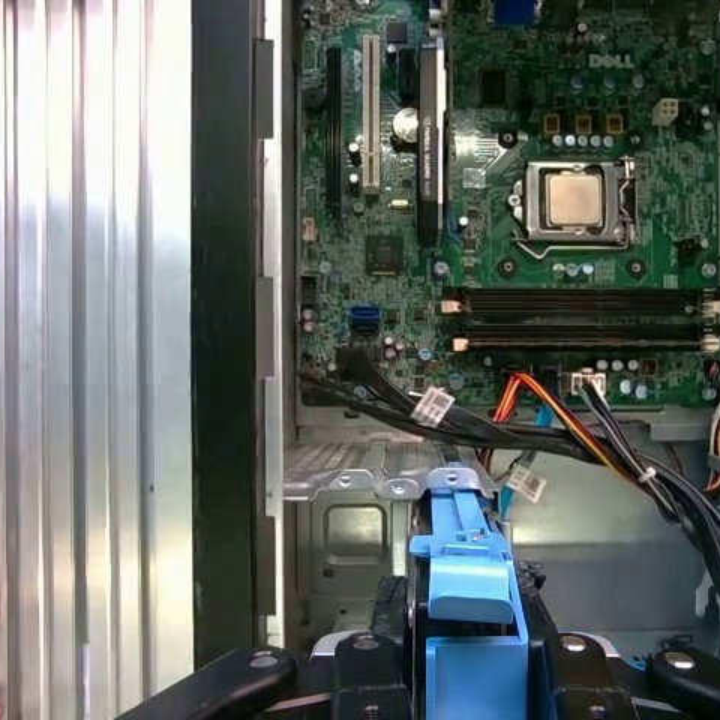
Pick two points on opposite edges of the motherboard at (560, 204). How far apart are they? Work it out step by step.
Real span ~ 24.4 cm
Opposite edges: (300, 204), (719, 204)
Span in pixels = 719 - 300 = 419 px
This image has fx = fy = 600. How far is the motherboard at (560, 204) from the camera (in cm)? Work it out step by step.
Distance = focal length * real span / span in pixels = 600 * 24.4 / 419 = 34.9 cm
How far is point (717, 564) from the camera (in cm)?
25.6
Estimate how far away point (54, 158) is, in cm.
35.1
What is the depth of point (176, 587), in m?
0.354
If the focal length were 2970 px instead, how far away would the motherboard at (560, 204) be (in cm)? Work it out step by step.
Distance = focal length * real span / span in pixels = 2970 * 24.4 / 419 = 173.0 cm
